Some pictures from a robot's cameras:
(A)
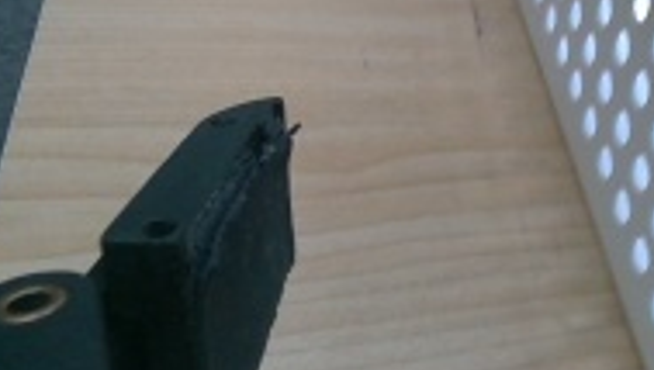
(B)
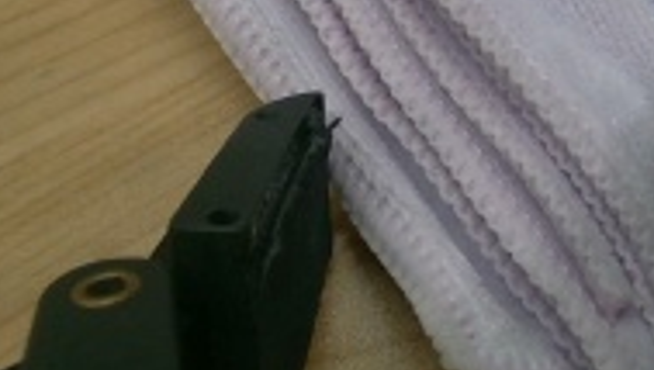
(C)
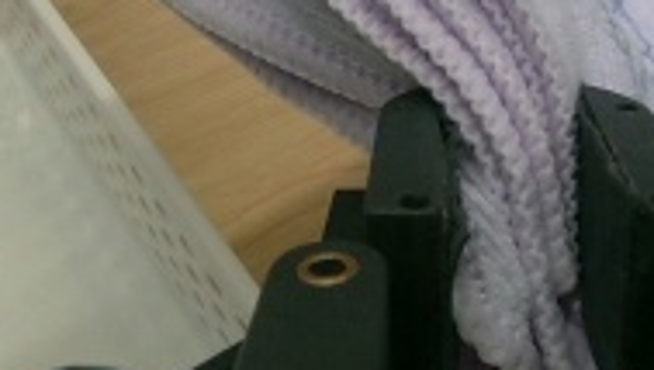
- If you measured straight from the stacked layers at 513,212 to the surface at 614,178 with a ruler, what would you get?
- 1.4 centimeters.
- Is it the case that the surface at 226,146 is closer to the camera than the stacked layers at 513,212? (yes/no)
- No.
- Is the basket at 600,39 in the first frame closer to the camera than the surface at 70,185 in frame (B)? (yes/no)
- No.
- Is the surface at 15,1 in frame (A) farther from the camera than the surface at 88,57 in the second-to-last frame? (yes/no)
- Yes.
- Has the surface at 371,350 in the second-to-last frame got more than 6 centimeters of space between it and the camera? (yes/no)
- Yes.
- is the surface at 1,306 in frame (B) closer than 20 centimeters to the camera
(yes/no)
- Yes.
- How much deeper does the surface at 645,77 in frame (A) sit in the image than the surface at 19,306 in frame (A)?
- 10.3 centimeters.
